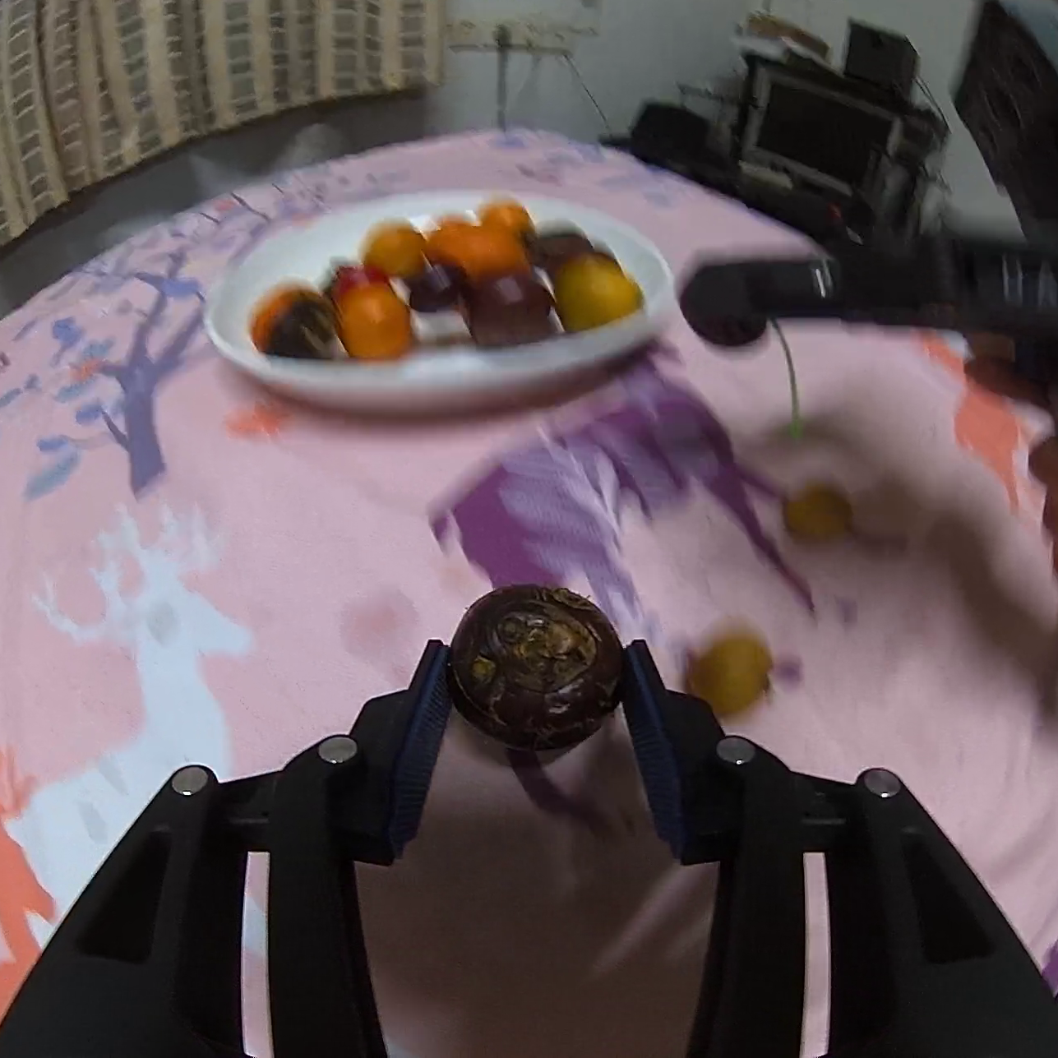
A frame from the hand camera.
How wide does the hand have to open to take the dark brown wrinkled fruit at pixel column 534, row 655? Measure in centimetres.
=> Close to 3.8 centimetres.
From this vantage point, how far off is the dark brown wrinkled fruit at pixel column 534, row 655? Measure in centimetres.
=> Around 10.6 centimetres.
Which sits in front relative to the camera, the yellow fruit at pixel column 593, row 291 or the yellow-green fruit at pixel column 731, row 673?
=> That's the yellow-green fruit.
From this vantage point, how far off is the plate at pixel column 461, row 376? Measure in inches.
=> 6.7 inches or so.
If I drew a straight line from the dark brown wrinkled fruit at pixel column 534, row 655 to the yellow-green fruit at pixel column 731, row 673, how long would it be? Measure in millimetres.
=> roughly 56 millimetres
